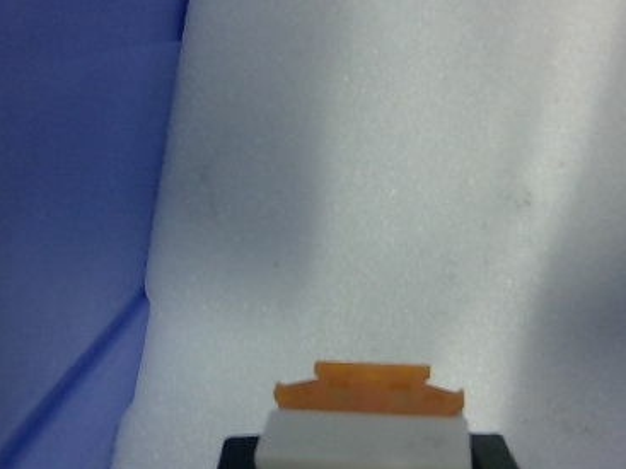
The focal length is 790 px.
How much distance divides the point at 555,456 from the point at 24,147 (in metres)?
0.188

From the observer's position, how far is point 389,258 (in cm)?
23.8

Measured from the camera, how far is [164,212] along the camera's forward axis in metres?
0.240

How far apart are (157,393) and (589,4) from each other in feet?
0.574

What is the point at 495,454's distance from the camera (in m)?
0.148

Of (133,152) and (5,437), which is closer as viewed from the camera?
(5,437)

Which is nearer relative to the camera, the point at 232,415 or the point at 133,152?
the point at 133,152

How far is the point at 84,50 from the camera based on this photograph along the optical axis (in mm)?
156

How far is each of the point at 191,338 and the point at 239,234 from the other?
38 mm

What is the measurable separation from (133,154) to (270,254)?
0.056m

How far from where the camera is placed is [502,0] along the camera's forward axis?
215 mm

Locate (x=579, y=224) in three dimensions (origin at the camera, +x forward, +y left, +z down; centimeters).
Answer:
(23.0, -7.7, -0.3)

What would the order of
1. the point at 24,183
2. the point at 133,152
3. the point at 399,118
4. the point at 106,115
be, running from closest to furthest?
the point at 24,183 < the point at 106,115 < the point at 133,152 < the point at 399,118

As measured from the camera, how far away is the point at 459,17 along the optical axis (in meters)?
0.217

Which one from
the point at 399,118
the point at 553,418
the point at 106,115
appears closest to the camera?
the point at 106,115

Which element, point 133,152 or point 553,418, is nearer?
point 133,152

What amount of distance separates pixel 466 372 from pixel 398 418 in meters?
0.100

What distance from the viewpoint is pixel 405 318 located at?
24.2 centimetres

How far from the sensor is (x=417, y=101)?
22.5cm

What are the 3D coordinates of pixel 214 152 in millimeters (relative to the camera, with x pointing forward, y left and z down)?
(234, 29, -24)

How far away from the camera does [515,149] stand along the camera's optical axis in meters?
0.226

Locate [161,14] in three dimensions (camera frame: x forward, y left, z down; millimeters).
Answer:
(200, 39, -57)
